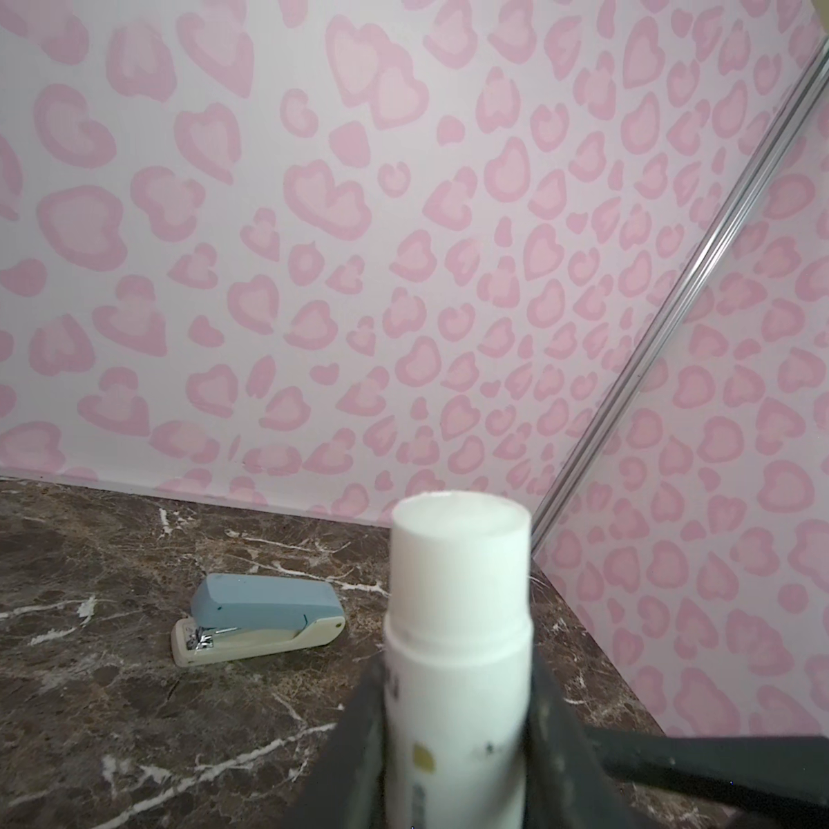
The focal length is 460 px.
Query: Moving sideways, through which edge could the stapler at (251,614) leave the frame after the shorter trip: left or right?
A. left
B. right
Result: A
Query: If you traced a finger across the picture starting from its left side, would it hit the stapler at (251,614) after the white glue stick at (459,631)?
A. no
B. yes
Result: A
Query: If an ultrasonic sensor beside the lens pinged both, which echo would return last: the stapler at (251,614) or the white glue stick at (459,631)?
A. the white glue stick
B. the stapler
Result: B
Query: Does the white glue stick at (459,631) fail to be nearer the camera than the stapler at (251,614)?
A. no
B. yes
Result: A
